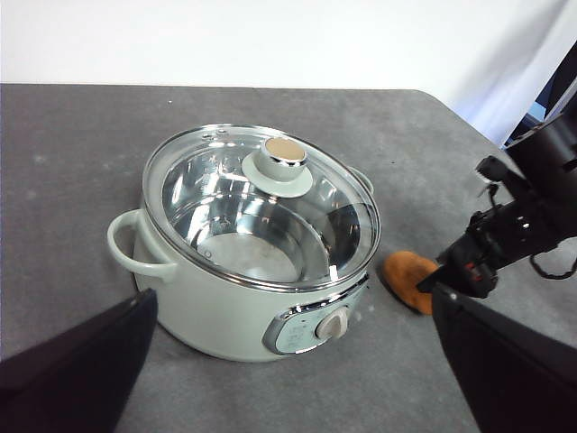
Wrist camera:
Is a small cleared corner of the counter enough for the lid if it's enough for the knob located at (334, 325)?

no

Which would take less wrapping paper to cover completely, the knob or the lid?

the knob

